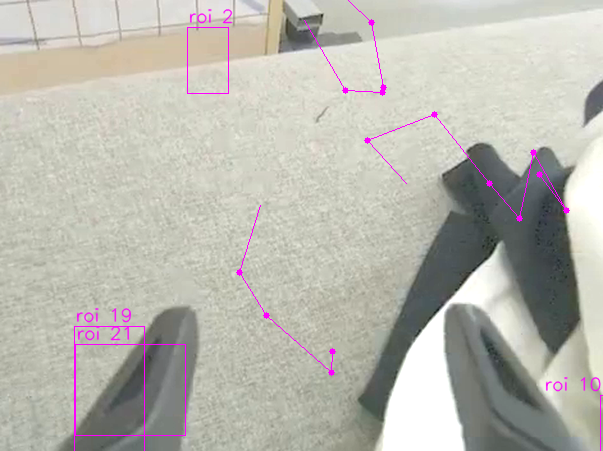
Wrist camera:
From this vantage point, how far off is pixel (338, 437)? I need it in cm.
I'd say 18cm.
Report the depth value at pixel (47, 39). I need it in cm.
It's roughly 73cm from the lens.
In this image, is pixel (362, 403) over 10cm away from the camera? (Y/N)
Y
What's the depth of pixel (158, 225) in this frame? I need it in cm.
Maybe 23cm.
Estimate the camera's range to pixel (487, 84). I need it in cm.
About 32cm from the camera.
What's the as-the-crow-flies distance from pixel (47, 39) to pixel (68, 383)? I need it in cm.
~65cm
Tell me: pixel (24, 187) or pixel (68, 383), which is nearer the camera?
Closer: pixel (68, 383)
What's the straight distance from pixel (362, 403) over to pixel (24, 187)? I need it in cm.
Roughly 14cm in a straight line.
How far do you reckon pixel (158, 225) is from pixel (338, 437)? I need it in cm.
My estimate is 10cm.
